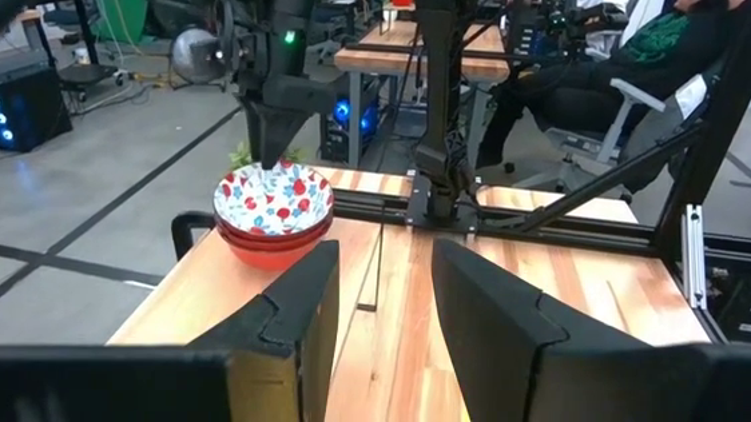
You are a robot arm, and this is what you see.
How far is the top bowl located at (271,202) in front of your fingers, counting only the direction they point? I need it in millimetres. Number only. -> 352
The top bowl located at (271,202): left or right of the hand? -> left
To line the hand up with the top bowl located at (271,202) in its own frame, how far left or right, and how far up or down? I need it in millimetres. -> 99 to the left / 127 down
